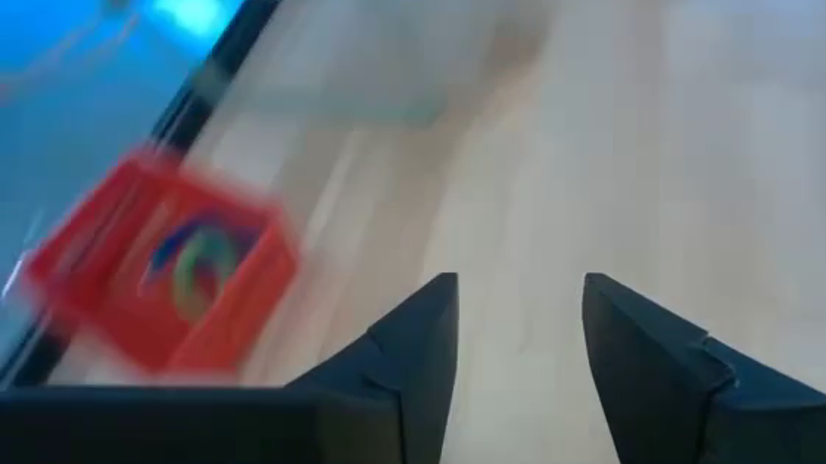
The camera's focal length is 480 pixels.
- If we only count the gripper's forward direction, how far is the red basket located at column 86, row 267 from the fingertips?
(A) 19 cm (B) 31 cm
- (A) 19 cm
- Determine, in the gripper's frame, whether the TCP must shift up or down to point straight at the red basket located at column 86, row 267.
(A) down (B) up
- (A) down
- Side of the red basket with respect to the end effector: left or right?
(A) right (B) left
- (B) left
